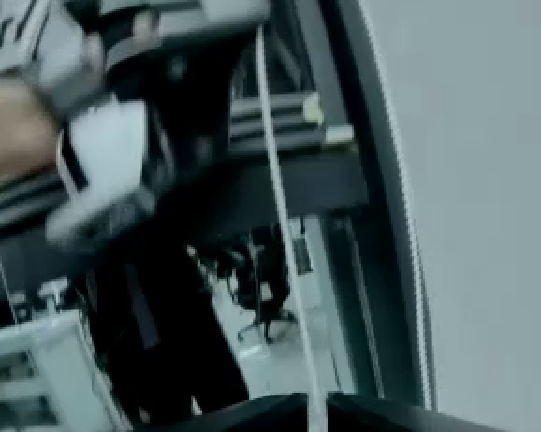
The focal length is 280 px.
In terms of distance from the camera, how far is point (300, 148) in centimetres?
29.0

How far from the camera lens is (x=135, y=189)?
142 mm

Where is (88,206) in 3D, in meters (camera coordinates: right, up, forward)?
(-0.094, 0.007, 0.138)

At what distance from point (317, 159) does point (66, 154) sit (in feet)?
0.736

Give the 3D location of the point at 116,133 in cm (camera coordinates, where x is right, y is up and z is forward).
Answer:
(-7.9, 4.3, 14.0)

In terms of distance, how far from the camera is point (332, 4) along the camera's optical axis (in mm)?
292

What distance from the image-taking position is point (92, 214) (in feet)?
0.454

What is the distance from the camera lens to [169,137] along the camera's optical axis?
193mm

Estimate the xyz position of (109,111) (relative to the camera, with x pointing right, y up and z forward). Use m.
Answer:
(-0.083, 0.055, 0.138)

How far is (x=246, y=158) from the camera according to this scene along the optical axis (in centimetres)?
27.9

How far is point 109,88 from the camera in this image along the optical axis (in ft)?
0.442

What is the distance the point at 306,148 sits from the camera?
0.958ft

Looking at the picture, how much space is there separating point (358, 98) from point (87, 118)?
25.1 centimetres

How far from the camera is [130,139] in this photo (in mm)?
140
